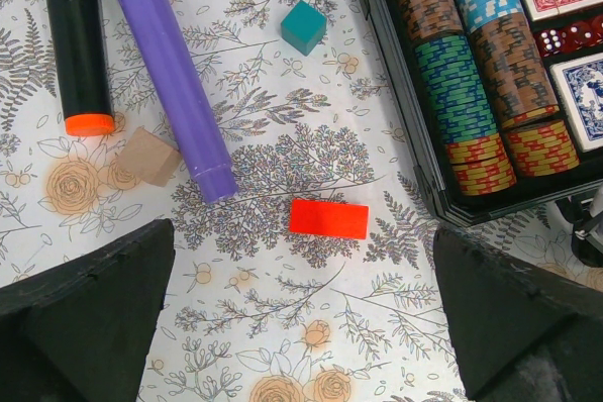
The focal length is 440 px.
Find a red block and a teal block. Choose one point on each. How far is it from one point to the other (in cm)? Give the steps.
Red block: at (329, 218), depth ≈ 30.6 cm
Teal block: at (304, 25), depth ≈ 31.5 cm
Gap across the image ≈ 14.0 cm
Depth gap = 31.5 − 30.6 = 0.9 cm
Distance = √(gap across the image² + depth gap²) = √(14.0² + 0.9²) = 14.0 cm
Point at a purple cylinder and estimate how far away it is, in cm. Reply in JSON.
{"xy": [159, 49], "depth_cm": 30.5}
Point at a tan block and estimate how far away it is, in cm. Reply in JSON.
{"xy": [147, 155], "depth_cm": 29.8}
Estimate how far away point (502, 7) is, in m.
0.293
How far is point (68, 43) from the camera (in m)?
0.310
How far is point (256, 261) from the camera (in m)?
0.320
